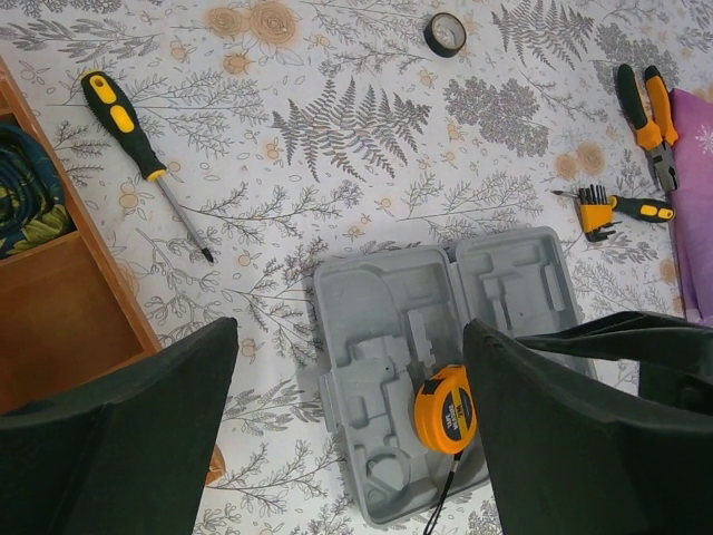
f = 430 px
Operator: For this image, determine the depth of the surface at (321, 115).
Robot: About 38.0 centimetres.
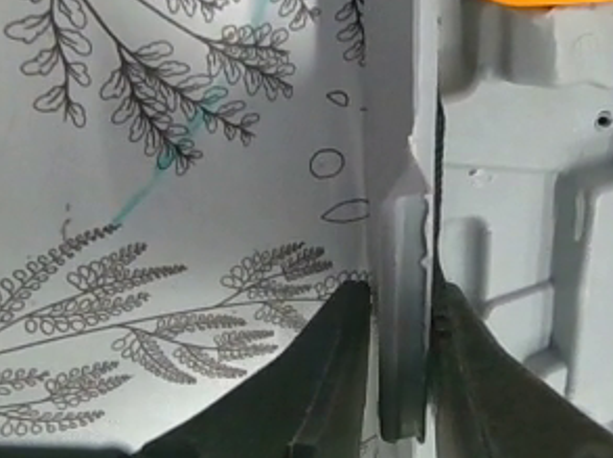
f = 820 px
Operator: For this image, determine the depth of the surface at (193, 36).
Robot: About 12.4 centimetres.
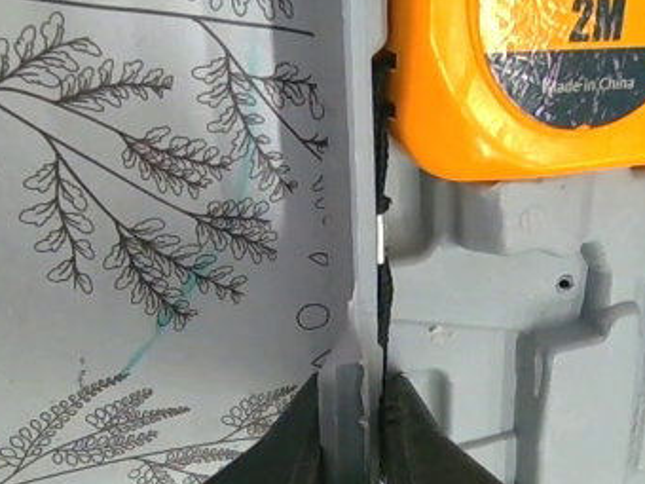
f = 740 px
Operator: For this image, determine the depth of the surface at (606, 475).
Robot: About 15.6 centimetres.
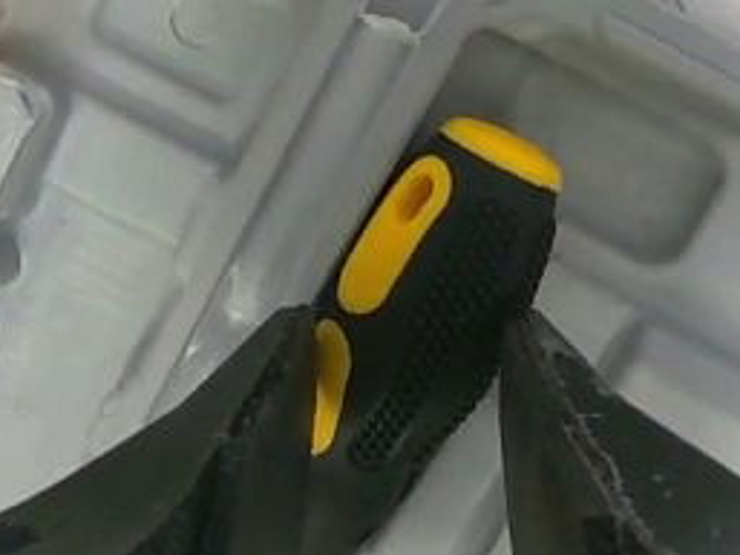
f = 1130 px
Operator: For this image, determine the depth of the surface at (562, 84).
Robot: About 15.7 centimetres.
